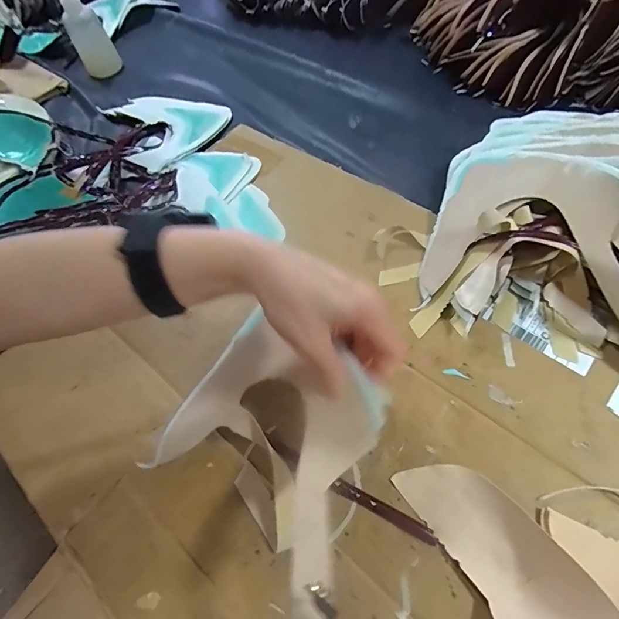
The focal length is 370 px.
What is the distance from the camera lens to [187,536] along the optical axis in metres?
0.29

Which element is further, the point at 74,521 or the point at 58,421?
the point at 58,421

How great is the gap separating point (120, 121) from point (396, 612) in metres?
0.75

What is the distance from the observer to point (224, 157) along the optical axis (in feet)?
1.75

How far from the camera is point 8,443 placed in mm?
340

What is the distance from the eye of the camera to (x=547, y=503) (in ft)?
0.94

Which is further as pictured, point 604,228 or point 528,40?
point 528,40

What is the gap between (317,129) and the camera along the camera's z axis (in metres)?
0.55

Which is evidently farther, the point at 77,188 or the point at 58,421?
the point at 77,188

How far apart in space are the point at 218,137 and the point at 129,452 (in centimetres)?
46.1

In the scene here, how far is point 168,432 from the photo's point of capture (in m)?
0.33

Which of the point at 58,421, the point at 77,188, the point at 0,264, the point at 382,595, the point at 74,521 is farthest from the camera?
the point at 77,188

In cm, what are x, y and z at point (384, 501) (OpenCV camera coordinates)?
(6.0, 15.4, 30.0)

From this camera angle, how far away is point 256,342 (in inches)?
12.94

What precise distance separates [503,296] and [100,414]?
412 mm

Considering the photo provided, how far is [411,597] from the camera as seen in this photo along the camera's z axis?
0.27 metres

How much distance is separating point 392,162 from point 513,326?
0.27 m

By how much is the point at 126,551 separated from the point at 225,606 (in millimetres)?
87

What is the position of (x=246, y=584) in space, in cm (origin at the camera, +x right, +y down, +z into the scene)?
(-4.6, 20.1, 27.3)

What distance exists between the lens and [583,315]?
14.23 inches

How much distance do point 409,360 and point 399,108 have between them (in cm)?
39.4

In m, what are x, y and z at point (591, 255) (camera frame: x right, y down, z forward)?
(0.249, -0.047, 0.331)

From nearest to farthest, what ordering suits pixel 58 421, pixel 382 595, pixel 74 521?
pixel 382 595, pixel 74 521, pixel 58 421
